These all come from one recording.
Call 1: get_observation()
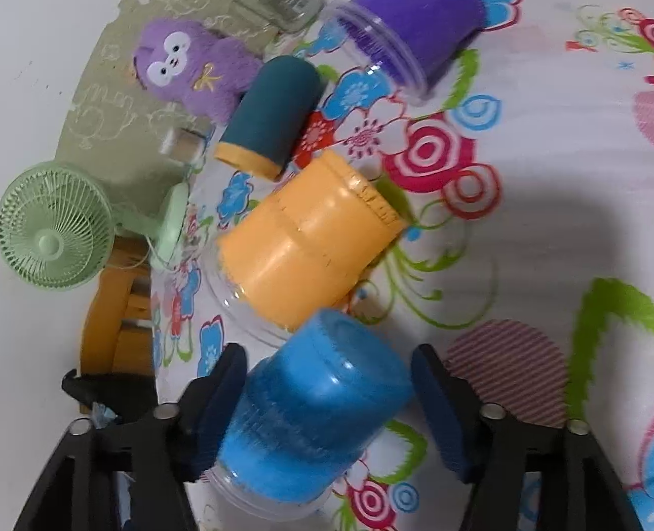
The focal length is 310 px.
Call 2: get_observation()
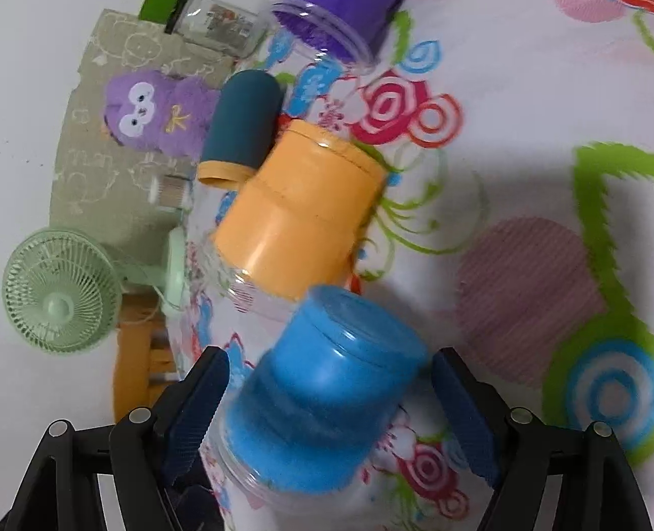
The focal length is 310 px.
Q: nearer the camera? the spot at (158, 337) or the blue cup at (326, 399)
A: blue cup at (326, 399)
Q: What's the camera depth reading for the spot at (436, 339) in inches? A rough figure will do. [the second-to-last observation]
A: 5
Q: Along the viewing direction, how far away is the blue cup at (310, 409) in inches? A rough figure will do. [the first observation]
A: 4
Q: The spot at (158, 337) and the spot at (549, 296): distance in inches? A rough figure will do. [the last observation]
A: 31
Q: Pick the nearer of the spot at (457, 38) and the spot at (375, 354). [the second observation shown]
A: spot at (375, 354)
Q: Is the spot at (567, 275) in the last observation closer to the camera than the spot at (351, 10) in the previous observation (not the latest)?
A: yes
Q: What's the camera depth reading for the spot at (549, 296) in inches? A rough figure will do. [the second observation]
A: 3
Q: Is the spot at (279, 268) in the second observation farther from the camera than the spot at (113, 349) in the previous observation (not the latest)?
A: no
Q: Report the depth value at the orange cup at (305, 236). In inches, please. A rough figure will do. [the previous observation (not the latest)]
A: 5
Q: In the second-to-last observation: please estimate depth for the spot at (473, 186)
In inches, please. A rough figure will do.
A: 5
